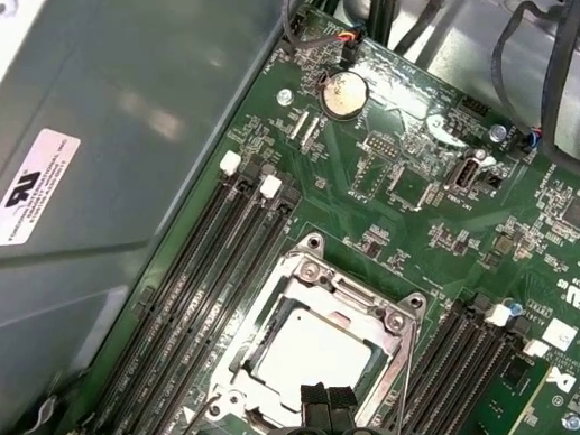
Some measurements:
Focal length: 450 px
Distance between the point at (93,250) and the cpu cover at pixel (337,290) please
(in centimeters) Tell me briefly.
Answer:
roughly 10 centimeters
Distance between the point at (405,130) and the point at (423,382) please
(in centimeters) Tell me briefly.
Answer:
roughly 12 centimeters
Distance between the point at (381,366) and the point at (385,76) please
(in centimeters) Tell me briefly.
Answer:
roughly 14 centimeters
